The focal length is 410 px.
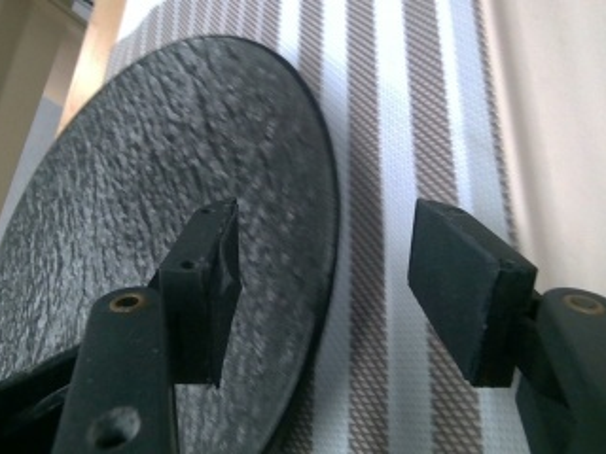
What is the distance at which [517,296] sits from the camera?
7.0 cm

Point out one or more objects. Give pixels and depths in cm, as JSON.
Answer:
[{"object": "plate", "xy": [148, 190], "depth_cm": 18.7}, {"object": "mat", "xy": [385, 114], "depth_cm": 14.4}]

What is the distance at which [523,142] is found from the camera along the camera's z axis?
4.36 inches

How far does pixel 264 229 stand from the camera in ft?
0.448

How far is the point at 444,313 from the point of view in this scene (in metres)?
0.085

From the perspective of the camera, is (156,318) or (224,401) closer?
(156,318)

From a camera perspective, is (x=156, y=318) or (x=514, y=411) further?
(x=514, y=411)

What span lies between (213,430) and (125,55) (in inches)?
9.45

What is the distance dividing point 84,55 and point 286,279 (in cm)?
34.5

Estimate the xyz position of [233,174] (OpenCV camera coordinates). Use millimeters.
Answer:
(-27, -20, 156)

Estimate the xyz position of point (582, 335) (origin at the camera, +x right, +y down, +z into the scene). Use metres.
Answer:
(0.039, 0.015, 0.059)

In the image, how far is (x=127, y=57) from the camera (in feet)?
0.848

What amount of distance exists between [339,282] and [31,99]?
1.415 metres

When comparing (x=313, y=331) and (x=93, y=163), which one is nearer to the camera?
(x=313, y=331)

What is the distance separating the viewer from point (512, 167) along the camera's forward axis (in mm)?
110

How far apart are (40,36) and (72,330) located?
143.4 cm

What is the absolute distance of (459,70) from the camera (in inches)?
5.25

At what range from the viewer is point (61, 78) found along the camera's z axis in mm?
1321
